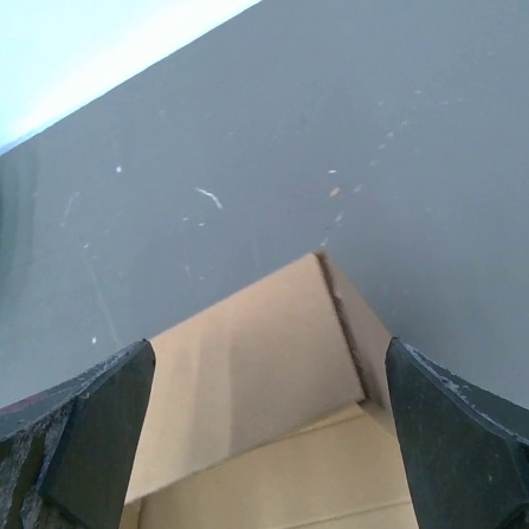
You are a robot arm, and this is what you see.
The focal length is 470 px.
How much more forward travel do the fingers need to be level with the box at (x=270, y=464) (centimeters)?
3.8 cm

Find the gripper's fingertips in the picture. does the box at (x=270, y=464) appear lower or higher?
lower

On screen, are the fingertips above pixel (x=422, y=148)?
no

